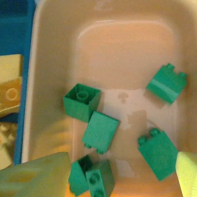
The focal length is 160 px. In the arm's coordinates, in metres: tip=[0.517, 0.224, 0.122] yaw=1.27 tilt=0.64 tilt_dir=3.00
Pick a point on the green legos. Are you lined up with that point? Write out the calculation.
Green legos: pixel (99, 133)
Where the gripper would land if lowered straight down: (132, 143)
Error right in the picture ~ -0.035 m
Error up in the picture ~ 0.012 m
Picture right, in the arm's axes = (cos(yaw), sin(yaw)) = (cos(1.27), sin(1.27)) = (0.296, 0.955)
Picture up, in the arm's axes = (-sin(yaw), cos(yaw)) = (-0.955, 0.296)
Move = error right * picture right + error up * picture up = -0.035 * (0.296, 0.955) + 0.012 * (-0.955, 0.296) = (-0.022, -0.030) m
Goal = tip + move = (0.517, 0.224) + (-0.022, -0.030) = (0.495, 0.194) m
Length of the move = sqrt((-0.022)**2 + (-0.030)**2) = 0.037 m
Lined up (within 0.02 m)? 0.037 >= 0.02, so no
